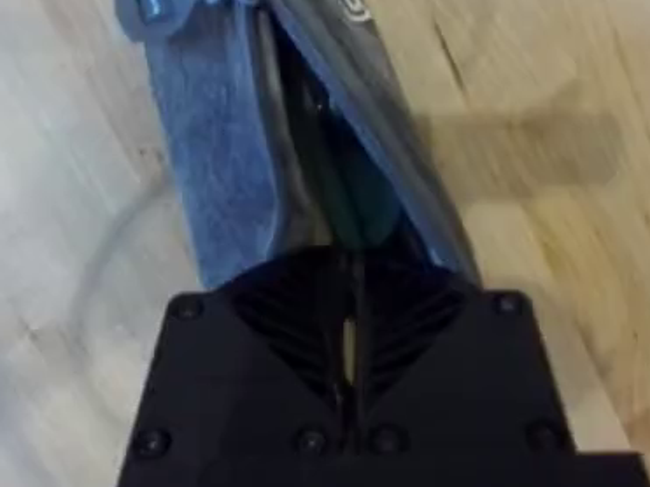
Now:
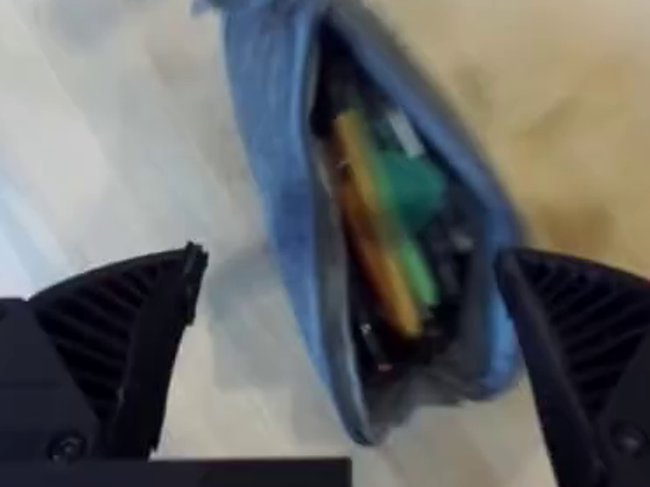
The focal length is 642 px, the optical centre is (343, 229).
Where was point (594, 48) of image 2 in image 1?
[615, 19]
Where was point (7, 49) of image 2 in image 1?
out of view
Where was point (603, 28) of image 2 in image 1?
out of view
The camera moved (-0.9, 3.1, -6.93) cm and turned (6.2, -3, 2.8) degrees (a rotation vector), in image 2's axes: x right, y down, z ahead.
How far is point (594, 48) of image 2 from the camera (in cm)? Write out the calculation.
Match in image 1: (615, 19)
Lens distortion: small
Without the rotation = (615, 19) rotated by (-6.2, 3, -2.8) degrees = (638, 76)
Shift in x = 638 - 594 = 44 px
Pixels from centre = 638 - 343 = 295 px
Depth = (focal length · move right - pixels from centre · move ahead) / shift = (642 · (-0.9) - 295 · (-6.93)) / 44 = (-577.8 - (-2044.35)) / 44 = 1466.55 / 44 = 33.3 cm
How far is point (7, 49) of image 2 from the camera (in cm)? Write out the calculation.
Match in image 1: out of view, so can't triangulate
Depth ≈ 34.0 cm
